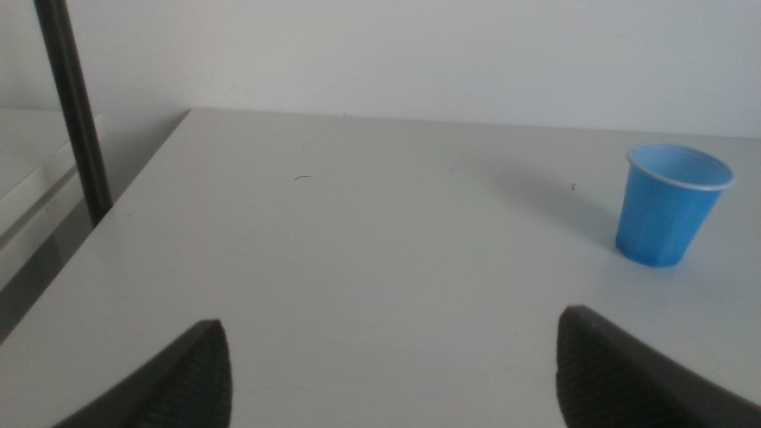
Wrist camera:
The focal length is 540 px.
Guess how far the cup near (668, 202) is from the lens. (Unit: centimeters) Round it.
Around 38 centimeters.

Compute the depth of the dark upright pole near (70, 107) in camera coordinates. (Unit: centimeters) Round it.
38 centimeters.

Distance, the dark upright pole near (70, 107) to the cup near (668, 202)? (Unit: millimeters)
About 425 millimeters.

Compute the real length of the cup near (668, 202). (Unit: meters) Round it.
0.09 meters.

